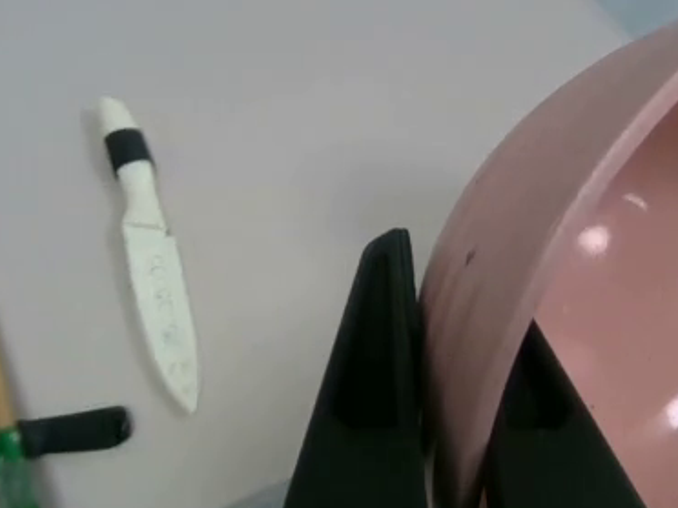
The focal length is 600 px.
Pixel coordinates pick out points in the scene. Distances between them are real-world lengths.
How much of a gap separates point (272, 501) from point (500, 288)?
249 mm

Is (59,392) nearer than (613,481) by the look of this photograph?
No

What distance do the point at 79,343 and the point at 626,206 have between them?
26.4 cm

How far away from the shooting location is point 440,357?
0.09m

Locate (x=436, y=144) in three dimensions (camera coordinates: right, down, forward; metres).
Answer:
(0.078, -0.087, 0.483)

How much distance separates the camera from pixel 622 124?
7.2cm

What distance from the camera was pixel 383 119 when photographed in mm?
482

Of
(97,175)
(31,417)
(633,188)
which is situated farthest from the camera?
(97,175)

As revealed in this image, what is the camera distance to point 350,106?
18.87 inches

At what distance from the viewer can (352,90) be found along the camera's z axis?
0.49 metres

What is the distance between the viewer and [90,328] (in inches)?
12.32

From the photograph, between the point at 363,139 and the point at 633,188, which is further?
the point at 363,139

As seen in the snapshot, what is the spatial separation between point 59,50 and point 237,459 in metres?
0.30

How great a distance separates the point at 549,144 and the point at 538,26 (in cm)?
65.3

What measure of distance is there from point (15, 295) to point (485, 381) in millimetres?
299

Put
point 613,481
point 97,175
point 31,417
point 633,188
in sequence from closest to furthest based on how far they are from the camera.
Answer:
point 613,481 < point 633,188 < point 31,417 < point 97,175

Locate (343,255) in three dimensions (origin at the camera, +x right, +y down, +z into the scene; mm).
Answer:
(3, 2, 388)

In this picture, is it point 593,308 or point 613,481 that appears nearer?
point 613,481

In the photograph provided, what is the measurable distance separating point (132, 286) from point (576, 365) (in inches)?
9.72

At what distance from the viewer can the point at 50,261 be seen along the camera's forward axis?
329mm

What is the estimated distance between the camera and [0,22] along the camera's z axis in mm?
424

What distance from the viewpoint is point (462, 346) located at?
0.08 m

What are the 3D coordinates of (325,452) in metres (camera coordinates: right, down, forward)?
(-0.002, 0.025, 0.075)
